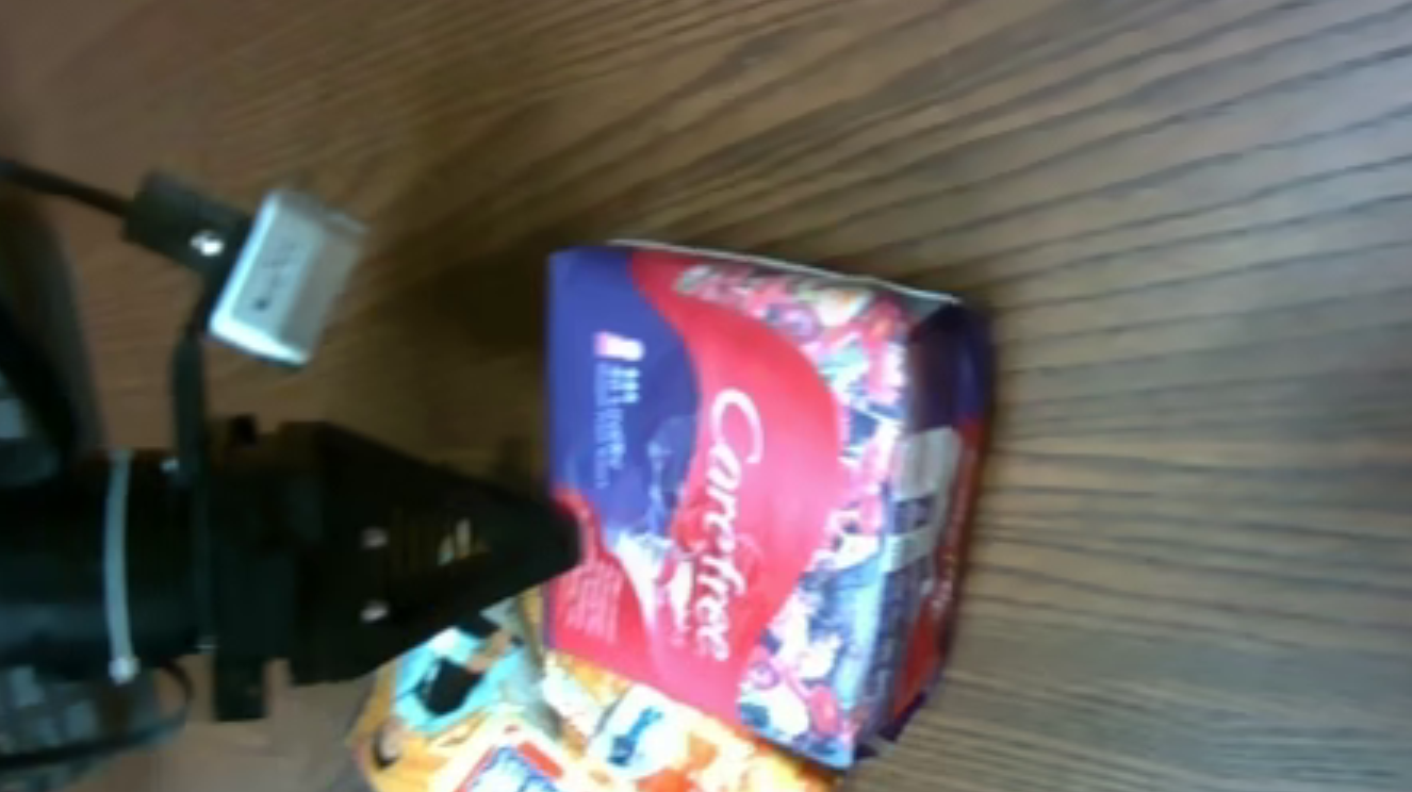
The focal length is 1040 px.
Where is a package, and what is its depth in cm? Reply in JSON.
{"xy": [771, 388], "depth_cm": 25.6}
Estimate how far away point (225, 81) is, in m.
0.448
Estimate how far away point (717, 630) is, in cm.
29.0
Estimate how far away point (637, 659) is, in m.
0.315
